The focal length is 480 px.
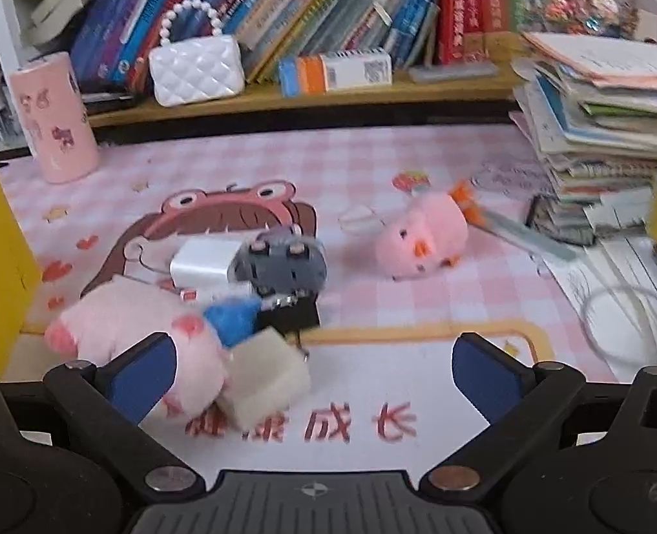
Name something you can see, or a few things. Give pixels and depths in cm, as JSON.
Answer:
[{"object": "grey toy car", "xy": [281, 264], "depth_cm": 35.3}, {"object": "white charger", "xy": [207, 264], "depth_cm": 36.8}, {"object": "small pink chick", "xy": [417, 245], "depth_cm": 34.8}, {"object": "pink cup", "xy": [55, 125], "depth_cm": 53.1}, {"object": "white block", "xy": [265, 380], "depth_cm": 27.5}]

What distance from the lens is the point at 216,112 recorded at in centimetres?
63.3

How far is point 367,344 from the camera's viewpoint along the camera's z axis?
12.86 inches

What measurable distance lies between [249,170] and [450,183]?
22.7 centimetres

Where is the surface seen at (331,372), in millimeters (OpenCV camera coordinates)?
(2, 69, 310)

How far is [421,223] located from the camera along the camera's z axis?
0.352 meters

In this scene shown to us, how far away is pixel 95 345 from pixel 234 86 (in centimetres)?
48.2

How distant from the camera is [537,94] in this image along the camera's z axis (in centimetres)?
47.4

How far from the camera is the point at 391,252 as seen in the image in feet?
1.165

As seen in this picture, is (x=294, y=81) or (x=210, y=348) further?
(x=294, y=81)

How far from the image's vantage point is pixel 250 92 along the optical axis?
64.5 centimetres

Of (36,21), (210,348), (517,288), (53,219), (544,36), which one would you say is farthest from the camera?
(36,21)

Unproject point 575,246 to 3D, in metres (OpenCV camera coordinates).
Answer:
(0.214, -0.014, 0.378)

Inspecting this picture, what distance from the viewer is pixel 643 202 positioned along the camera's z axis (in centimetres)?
38.0

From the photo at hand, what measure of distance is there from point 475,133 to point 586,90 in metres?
0.230

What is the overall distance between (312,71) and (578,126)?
35.8 centimetres

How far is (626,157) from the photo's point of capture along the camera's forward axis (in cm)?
37.5

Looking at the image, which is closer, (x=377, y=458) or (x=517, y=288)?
(x=377, y=458)
